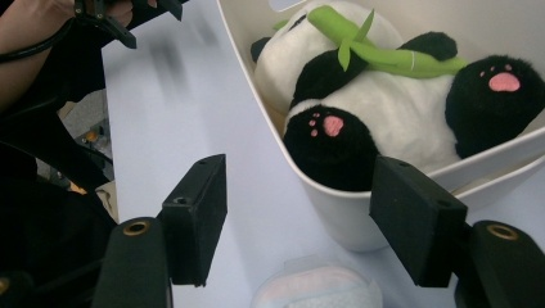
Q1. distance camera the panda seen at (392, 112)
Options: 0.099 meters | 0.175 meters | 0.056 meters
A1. 0.175 meters

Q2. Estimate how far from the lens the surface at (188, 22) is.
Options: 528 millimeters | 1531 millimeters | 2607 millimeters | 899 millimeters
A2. 528 millimeters

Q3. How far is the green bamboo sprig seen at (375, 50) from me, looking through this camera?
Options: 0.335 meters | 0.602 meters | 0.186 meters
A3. 0.186 meters

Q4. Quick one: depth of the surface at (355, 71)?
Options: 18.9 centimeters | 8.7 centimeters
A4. 18.9 centimeters

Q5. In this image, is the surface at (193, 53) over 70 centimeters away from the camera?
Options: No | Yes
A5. No

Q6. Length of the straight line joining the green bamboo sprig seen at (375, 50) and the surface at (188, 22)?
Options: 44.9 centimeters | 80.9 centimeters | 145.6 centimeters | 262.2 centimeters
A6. 44.9 centimeters

